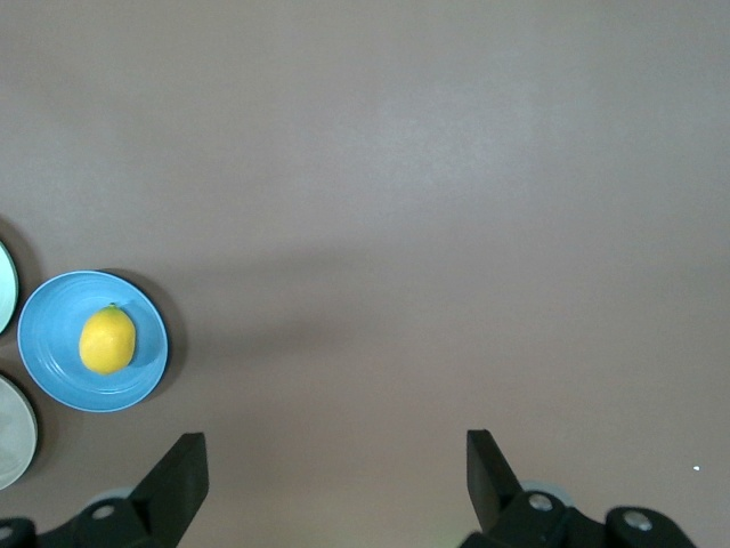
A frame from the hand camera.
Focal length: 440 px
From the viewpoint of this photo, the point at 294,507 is 657 mm away.
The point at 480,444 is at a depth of 136 mm.
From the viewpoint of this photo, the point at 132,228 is 585 mm away.
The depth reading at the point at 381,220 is 587 mm.
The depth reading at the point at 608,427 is 639 mm.
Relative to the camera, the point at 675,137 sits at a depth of 571 mm.
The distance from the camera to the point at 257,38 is 547 mm.
